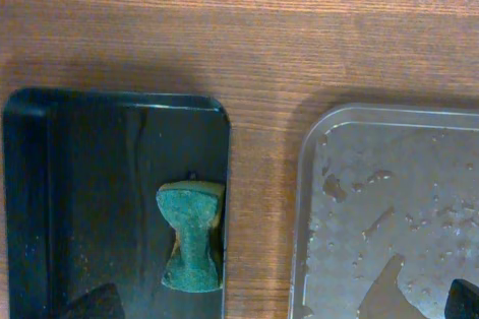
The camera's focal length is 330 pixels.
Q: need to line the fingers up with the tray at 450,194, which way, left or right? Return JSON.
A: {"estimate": "right"}
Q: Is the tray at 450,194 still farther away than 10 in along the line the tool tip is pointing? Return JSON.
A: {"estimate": false}
